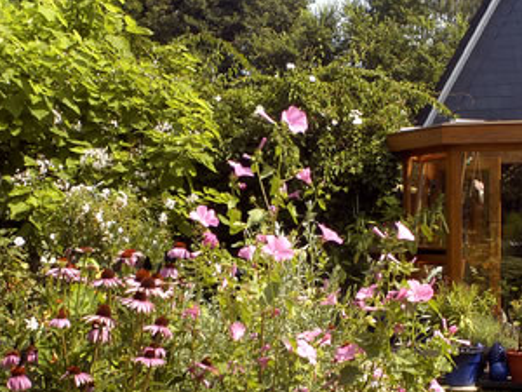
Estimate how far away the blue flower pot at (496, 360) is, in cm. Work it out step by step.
Endpoints: (496, 342), (498, 382)
Actual size: about 38.7 cm
Size in the image = sqrt((498 - 496)^2 + (382 - 342)^2) = 40 px
Focal length: about 880 px
Depth = focal length * actual size / size in the image = 880 * 38.7 / 40 = 851.4 cm
